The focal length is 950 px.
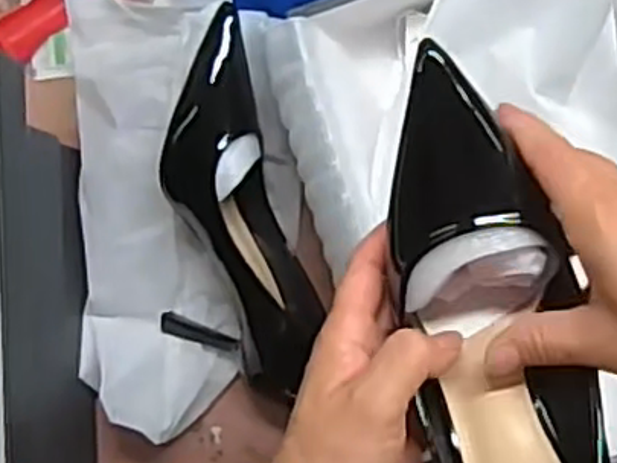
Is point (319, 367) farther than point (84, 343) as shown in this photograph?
No

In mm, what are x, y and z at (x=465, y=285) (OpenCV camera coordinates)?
(67, 23, 400)

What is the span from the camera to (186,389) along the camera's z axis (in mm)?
592

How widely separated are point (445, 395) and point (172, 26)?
300 mm

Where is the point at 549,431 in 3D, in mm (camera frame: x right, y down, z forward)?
(99, 83, 385)

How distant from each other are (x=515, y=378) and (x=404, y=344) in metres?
0.054

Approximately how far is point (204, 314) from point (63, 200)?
11.5 cm

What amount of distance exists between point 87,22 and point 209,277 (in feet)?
0.584

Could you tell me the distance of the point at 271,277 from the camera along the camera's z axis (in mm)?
619

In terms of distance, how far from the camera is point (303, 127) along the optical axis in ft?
1.754

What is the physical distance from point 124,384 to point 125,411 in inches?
0.83

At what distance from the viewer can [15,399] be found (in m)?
0.523

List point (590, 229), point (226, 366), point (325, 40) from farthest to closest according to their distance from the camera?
point (226, 366) → point (325, 40) → point (590, 229)

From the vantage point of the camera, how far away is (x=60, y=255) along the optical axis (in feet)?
1.930

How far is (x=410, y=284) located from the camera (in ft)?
1.271

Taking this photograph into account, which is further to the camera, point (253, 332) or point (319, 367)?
point (253, 332)

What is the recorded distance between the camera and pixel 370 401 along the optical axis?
366 millimetres

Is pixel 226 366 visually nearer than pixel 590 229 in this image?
No

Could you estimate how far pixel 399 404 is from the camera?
36.8cm

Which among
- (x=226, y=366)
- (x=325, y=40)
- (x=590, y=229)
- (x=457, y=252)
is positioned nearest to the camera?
(x=590, y=229)

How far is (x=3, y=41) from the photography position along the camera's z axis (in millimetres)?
660

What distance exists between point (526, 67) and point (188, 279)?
260 millimetres

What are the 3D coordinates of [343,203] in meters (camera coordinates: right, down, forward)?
(0.019, -0.015, 0.521)
